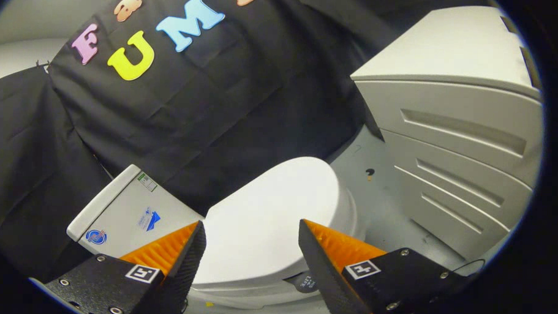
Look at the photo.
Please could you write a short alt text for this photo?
An open robot gripper faces a white toilet in front of a dark cloth decorated with colourful letters.
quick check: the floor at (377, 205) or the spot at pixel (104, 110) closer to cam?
the floor at (377, 205)
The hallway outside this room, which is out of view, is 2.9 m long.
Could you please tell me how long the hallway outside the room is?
2.9 m
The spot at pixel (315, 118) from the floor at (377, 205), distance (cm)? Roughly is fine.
68 cm
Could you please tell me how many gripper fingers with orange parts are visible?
Two
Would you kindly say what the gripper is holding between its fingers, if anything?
Nothing
